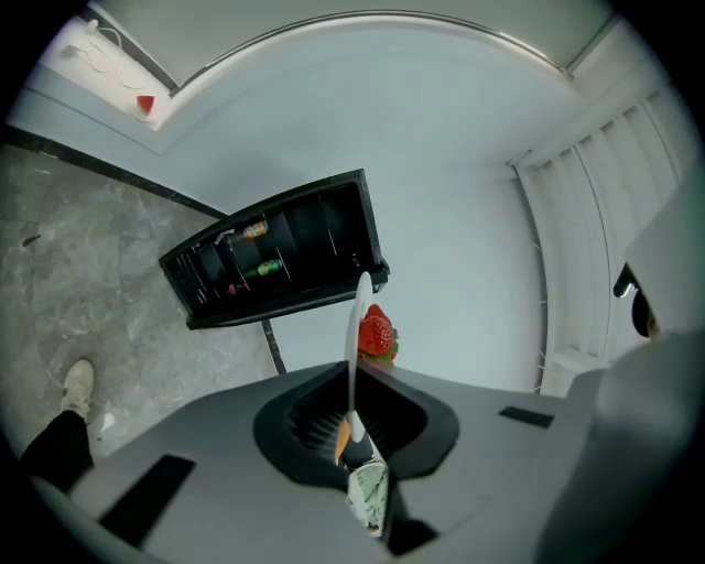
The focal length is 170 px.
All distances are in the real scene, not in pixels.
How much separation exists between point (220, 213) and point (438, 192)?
5.444 feet

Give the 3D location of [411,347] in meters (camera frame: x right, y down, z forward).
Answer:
(0.459, 0.514, 1.220)

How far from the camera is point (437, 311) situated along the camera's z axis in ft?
3.925

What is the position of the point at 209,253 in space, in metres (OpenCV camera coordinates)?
(-0.671, -0.134, 0.635)

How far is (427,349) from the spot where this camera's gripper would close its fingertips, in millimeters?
1339

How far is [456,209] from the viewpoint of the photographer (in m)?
1.158

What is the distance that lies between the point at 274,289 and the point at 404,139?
3.415 feet

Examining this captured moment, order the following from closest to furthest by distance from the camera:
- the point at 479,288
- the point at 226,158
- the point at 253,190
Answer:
the point at 226,158 → the point at 253,190 → the point at 479,288

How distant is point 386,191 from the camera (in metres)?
1.189

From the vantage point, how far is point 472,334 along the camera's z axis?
1.180m

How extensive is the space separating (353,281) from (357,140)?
29.09 inches

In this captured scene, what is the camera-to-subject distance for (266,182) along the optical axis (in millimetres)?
839

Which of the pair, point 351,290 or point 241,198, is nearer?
point 351,290

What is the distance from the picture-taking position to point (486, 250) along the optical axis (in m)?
1.151

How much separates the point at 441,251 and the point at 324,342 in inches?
45.44

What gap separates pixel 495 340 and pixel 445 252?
0.926m

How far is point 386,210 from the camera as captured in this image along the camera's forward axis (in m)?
1.203

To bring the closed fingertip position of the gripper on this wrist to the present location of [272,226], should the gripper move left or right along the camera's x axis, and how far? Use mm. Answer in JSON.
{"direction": "left", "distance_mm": 387}

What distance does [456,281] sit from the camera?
1.179 metres

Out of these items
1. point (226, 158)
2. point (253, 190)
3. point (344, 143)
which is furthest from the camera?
point (253, 190)

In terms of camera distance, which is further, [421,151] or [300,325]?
[300,325]

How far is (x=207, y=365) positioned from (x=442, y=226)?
1.823 metres

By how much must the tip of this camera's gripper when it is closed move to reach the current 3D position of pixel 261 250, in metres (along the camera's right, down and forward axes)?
(-0.468, -0.214, 0.660)

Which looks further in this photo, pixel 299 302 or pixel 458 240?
pixel 458 240

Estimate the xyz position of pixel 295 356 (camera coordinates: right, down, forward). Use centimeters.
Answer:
(-48.2, 62.5, 129.5)

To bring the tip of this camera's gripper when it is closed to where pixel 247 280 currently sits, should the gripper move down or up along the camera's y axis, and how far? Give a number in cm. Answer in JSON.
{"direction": "up", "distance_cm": 6.3}

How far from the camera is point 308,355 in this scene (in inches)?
50.61
